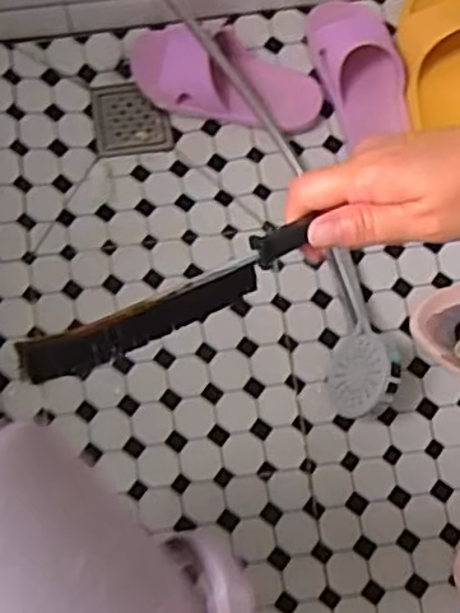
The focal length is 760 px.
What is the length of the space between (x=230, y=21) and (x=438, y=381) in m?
0.550

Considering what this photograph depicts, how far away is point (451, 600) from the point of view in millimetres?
860

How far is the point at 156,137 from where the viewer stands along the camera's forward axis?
3.316 feet

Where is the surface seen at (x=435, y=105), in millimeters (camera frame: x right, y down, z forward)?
(253, -247, 976)

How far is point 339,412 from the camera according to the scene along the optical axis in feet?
2.901

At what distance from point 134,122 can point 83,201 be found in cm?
13.6

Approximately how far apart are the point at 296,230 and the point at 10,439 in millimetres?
177

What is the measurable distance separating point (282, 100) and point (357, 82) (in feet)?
0.330

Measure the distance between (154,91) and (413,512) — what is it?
0.621m

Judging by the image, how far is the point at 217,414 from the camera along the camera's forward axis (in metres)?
0.894

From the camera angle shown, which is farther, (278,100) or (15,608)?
(278,100)

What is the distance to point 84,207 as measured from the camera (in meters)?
0.958

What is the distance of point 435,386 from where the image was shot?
0.920 m

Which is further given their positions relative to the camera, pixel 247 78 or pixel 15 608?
pixel 247 78

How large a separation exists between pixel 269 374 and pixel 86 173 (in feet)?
1.138

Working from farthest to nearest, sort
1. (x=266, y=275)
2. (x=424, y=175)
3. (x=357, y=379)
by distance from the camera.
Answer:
(x=266, y=275) → (x=357, y=379) → (x=424, y=175)

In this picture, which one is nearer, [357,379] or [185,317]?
[185,317]

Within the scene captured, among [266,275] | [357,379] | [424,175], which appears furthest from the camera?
[266,275]

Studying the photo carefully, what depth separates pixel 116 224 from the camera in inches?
37.57

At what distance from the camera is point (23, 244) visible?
936mm

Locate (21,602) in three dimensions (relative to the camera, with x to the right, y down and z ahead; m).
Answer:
(-0.091, 0.129, 0.317)

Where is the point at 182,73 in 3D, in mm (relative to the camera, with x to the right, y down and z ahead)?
(-59, -284, 948)

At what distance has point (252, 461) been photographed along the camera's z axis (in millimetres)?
882
